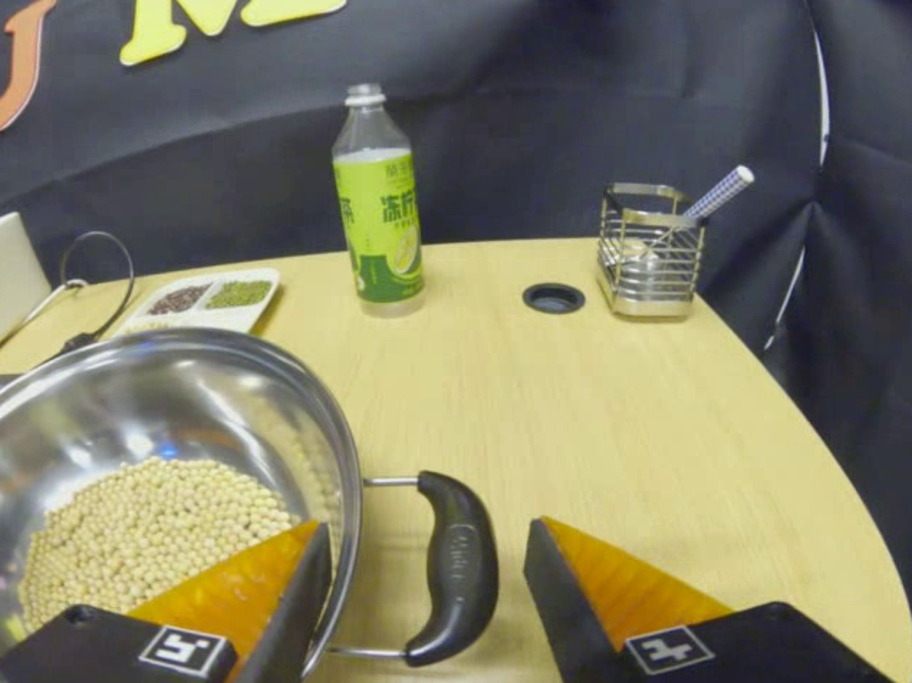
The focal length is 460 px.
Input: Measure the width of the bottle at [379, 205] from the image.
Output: roughly 61 millimetres
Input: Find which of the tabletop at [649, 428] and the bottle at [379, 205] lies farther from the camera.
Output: The bottle is more distant.
